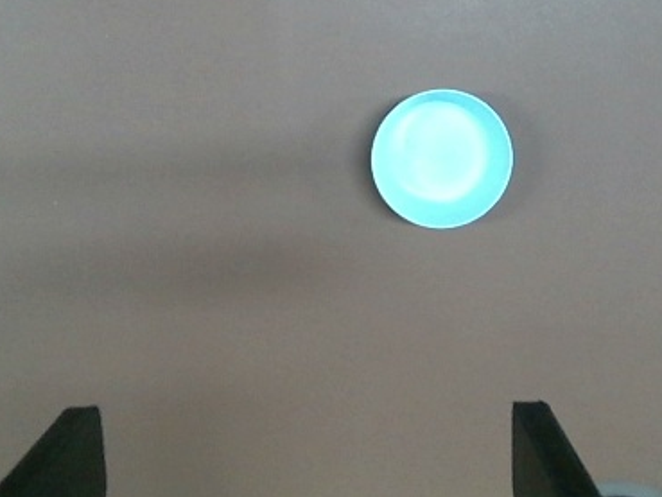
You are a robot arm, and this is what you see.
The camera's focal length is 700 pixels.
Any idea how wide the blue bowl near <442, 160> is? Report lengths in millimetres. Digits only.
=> 125
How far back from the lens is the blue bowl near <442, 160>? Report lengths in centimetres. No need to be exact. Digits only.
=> 63
